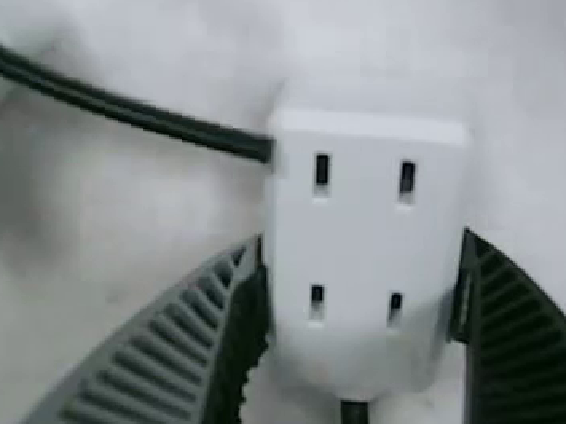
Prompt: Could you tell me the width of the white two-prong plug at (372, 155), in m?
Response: Close to 0.030 m.

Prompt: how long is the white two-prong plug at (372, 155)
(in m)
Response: 0.054 m end to end.

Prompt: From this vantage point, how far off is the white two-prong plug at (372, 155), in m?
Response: Estimated at 0.105 m.

